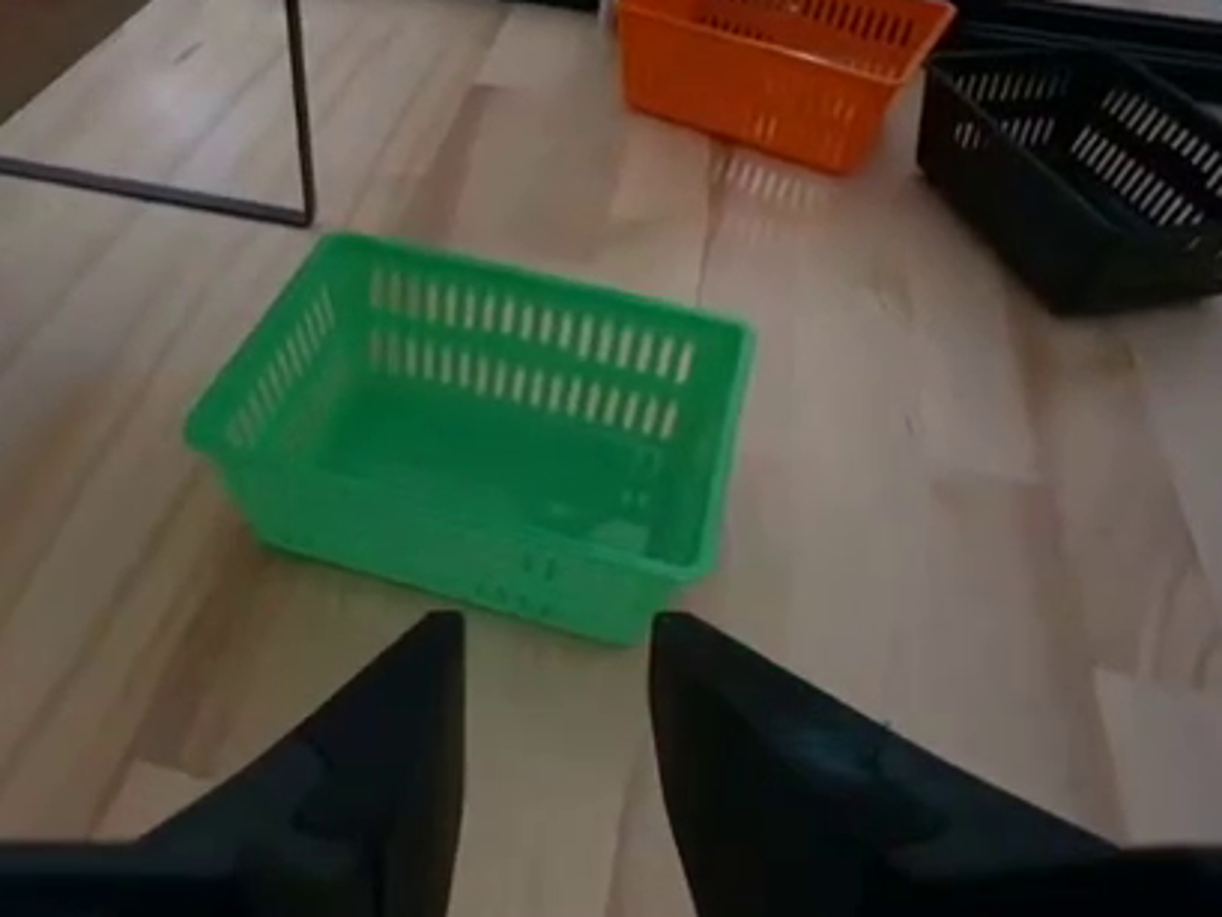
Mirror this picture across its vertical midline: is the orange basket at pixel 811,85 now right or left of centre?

left

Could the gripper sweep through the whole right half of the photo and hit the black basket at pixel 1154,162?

yes

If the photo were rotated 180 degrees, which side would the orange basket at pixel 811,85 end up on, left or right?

left

